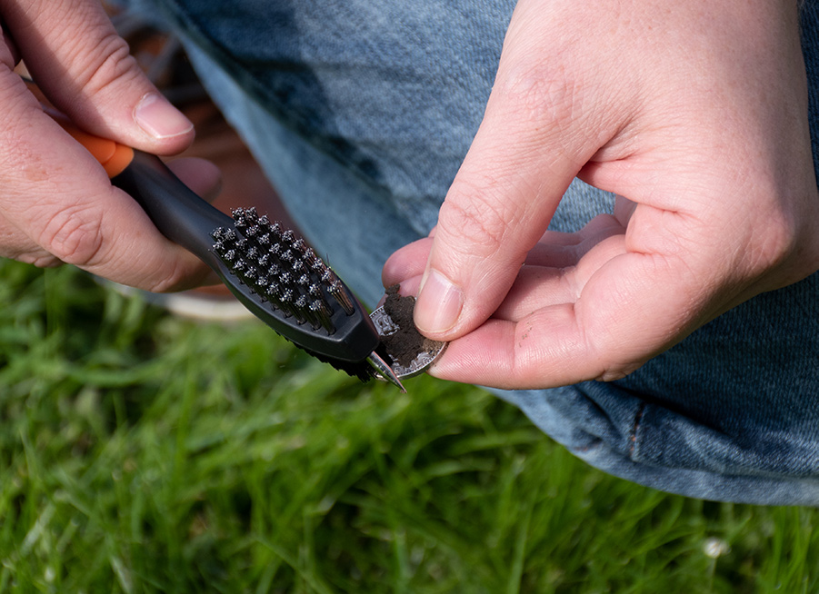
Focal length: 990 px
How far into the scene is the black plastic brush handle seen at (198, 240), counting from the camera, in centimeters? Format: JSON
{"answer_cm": 25.5}

